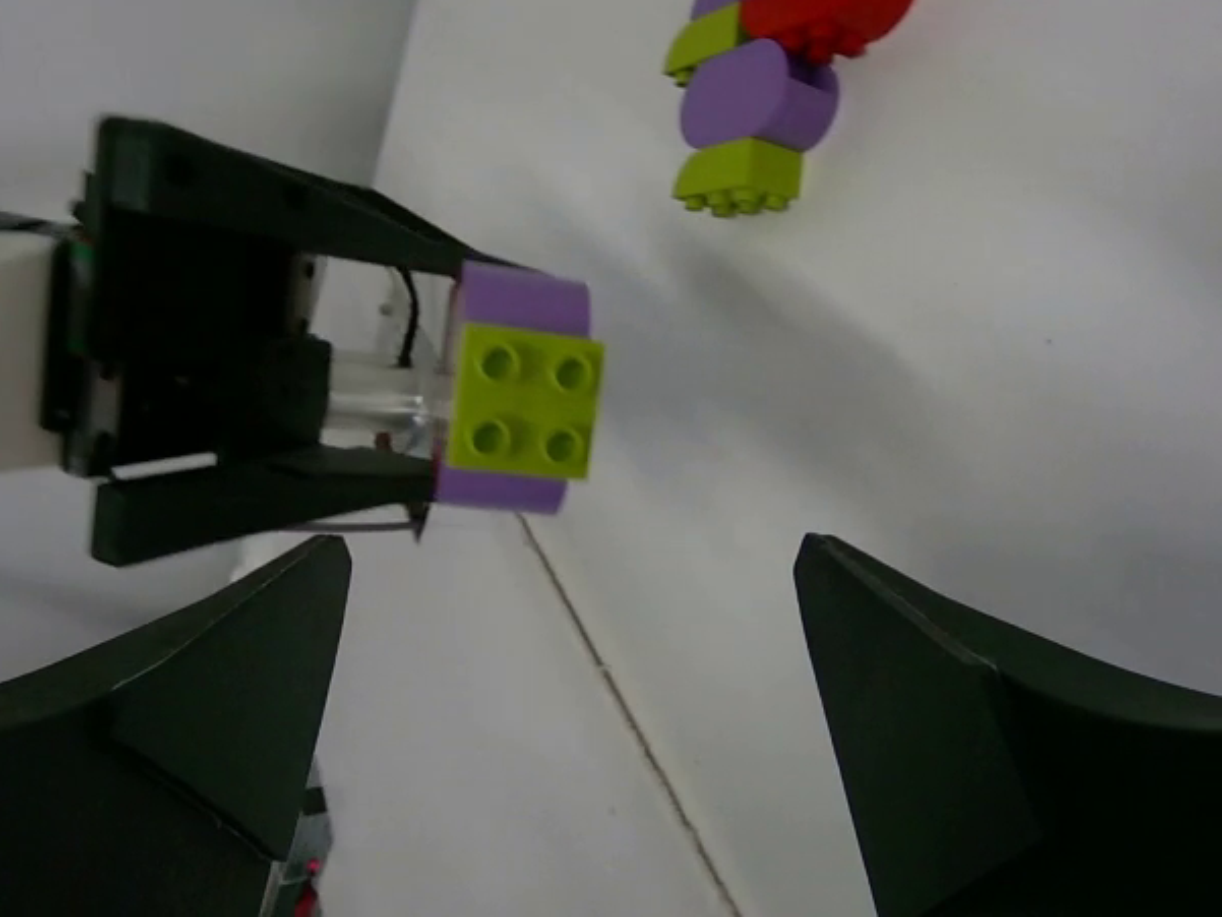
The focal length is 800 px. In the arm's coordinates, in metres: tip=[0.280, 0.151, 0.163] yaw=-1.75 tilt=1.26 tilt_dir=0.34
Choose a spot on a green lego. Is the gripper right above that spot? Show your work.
Green lego: at (523, 383)
Spot straight below the gripper: (1046, 543)
Offset right in the picture ≈ -0.025 m
Offset up in the picture ≈ 0.036 m
Picture right, in the arm's axes = (cos(yaw), sin(yaw)) = (cos(-1.75), sin(-1.75)) = (-0.178, -0.984)
Picture up, in the arm's axes = (-sin(yaw), cos(yaw)) = (0.984, -0.178)
Move = offset right × picture right + offset up × picture up = -0.025 × (-0.178, -0.984) + 0.036 × (0.984, -0.178) = (0.040, 0.018) m
Target = tip + move = (0.280, 0.151) + (0.040, 0.018) = (0.320, 0.169) m
Length of the move = √(0.040² + 0.018²) = 0.044 m
Lined up (within 0.02 m)? 0.044 ≥ 0.02, so no
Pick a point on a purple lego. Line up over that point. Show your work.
Purple lego: at (749, 92)
Spot straight below the gripper: (1046, 543)
Offset right in the picture ≈ -0.085 m
Offset up in the picture ≈ 0.179 m
Picture right, in the arm's axes = (cos(yaw), sin(yaw)) = (cos(-1.75), sin(-1.75)) = (-0.178, -0.984)
Picture up, in the arm's axes = (-sin(yaw), cos(yaw)) = (0.984, -0.178)
Move = offset right × picture right + offset up × picture up = -0.085 × (-0.178, -0.984) + 0.179 × (0.984, -0.178) = (0.191, 0.052) m
Target = tip + move = (0.280, 0.151) + (0.191, 0.052) = (0.471, 0.203) m
Length of the move = √(0.191² + 0.052²) = 0.198 m
Lined up before moving (within 0.02 m)? 0.198 ≥ 0.02, so no
